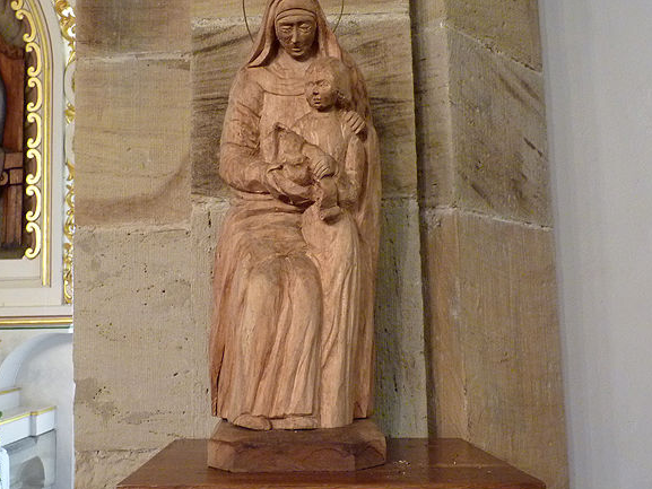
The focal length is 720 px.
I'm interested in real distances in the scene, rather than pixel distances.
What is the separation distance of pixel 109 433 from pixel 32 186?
3110mm

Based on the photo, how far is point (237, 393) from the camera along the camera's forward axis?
1546mm

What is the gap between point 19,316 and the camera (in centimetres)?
451

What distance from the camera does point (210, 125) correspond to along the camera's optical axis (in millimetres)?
2127

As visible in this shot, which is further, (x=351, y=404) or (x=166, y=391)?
(x=166, y=391)

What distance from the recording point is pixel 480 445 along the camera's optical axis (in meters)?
2.02

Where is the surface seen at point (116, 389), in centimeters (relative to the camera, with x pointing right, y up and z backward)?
(-62, -43, -210)

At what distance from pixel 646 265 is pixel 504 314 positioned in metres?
0.65

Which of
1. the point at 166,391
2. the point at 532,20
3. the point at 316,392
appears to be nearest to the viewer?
the point at 316,392

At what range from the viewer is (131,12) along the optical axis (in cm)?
232

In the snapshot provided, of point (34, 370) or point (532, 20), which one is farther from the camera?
point (34, 370)

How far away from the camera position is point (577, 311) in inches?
97.3

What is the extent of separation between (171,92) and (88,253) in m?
0.56

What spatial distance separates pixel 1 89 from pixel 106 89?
9.91 feet

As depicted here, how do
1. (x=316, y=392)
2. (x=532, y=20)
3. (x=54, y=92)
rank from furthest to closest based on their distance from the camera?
(x=54, y=92)
(x=532, y=20)
(x=316, y=392)

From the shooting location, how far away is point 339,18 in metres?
2.08

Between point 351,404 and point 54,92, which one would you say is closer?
point 351,404

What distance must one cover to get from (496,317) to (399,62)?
31.7 inches

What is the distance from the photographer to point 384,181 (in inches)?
82.4

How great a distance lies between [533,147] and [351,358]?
3.86ft

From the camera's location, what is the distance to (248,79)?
1.78 metres

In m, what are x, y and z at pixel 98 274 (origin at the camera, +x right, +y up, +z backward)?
(-0.69, -0.09, -2.16)

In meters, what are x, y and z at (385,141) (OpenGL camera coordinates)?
(0.17, 0.30, -2.11)
